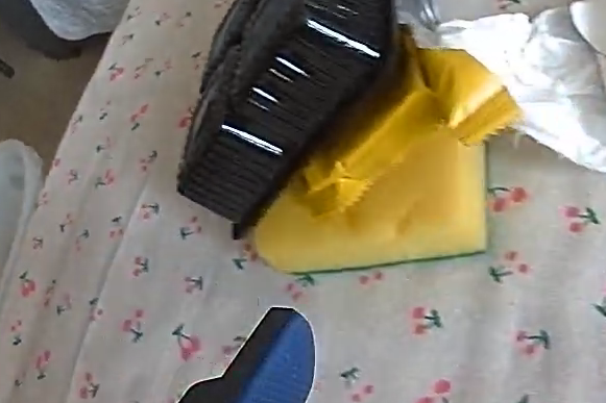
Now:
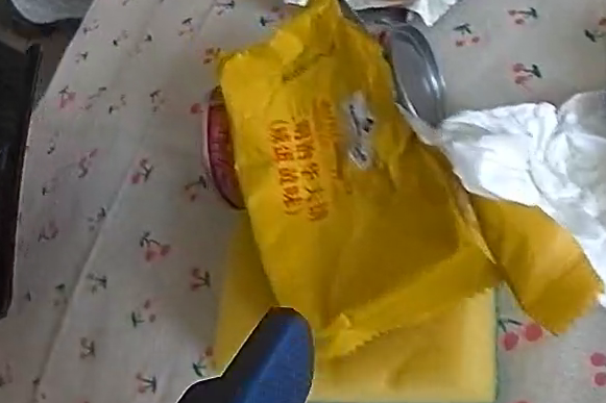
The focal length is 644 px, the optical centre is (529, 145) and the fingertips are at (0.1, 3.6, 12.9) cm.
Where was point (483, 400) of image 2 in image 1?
[477, 248]
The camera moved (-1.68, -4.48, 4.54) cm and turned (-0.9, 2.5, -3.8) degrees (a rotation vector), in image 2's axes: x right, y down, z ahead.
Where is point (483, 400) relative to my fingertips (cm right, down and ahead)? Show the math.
Match in image 1: (477, 248)
Lens distortion: too large to triangulate
Estimated depth ~ 17.5 cm
Right of the camera ~ -1.3 cm
Down from the camera ~ 7.3 cm
Offset = (right, down, depth) - fingertips = (-1.3, 7.3, 17.5) - (0.1, 3.6, 12.9) = (-1.4, 3.7, 4.6) cm
Is that point where the fingertips would close? no
